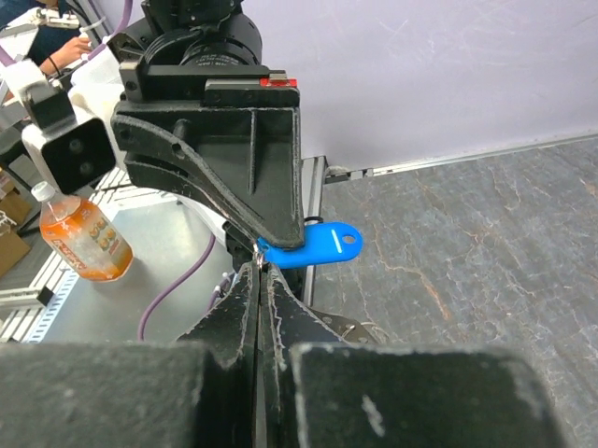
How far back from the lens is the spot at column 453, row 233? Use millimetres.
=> 572
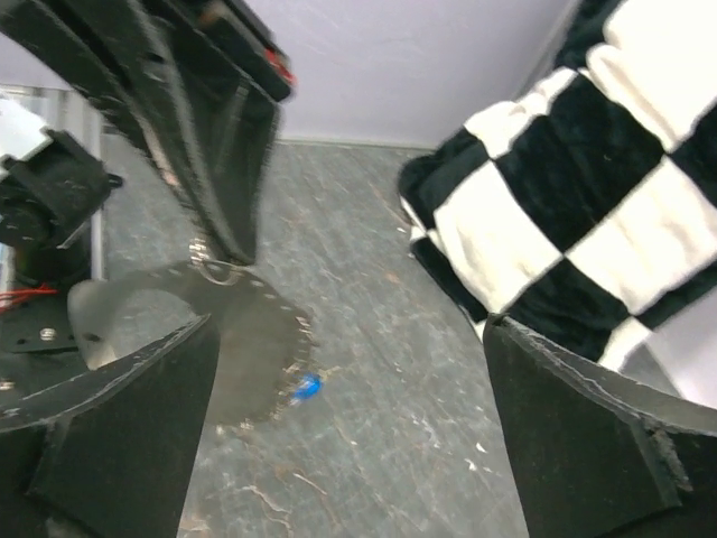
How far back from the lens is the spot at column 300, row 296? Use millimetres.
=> 565
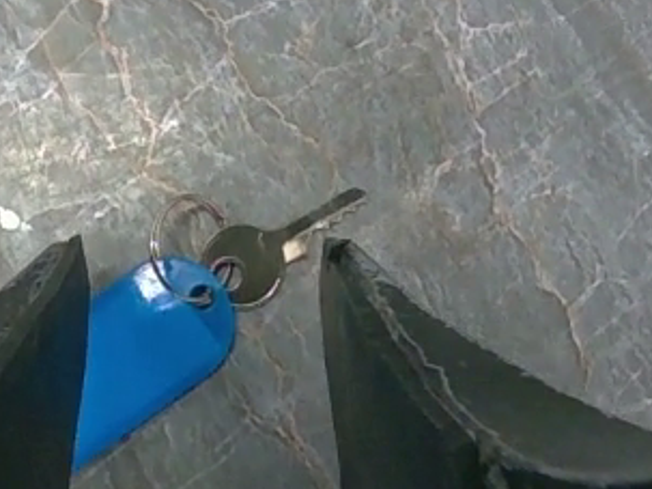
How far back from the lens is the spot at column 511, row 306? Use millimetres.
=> 169
